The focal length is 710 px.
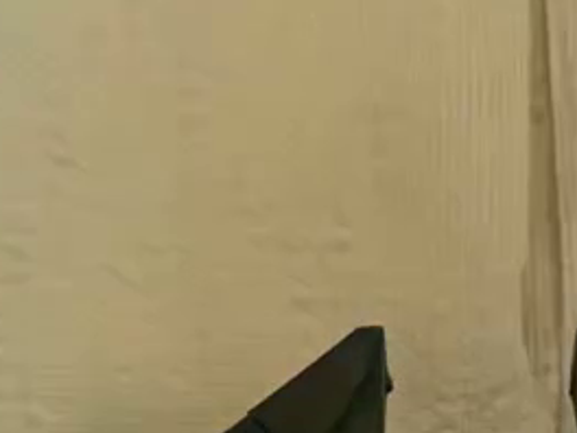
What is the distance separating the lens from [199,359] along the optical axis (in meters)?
0.158

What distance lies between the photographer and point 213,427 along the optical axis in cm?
15.5

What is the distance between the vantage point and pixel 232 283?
0.158 metres

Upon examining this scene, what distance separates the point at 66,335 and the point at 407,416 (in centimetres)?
7.8

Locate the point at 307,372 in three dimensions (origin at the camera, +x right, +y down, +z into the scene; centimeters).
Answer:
(0.3, 1.9, 8.8)

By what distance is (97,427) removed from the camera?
161mm

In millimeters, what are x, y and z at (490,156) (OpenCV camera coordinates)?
(42, -13, 143)

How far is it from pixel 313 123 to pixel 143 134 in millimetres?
38

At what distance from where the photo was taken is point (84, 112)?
0.547 feet

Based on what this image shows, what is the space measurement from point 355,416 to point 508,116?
0.278 ft

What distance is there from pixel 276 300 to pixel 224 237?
0.060 ft

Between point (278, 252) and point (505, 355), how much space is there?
0.053m

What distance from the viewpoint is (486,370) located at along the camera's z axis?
0.144 meters

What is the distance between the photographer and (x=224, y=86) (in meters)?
0.161

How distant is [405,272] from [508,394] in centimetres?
3.4

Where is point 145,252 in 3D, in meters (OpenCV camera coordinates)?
(-0.031, 0.008, 0.163)

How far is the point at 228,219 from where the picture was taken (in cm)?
15.9

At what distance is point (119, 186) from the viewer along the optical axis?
16.5 cm
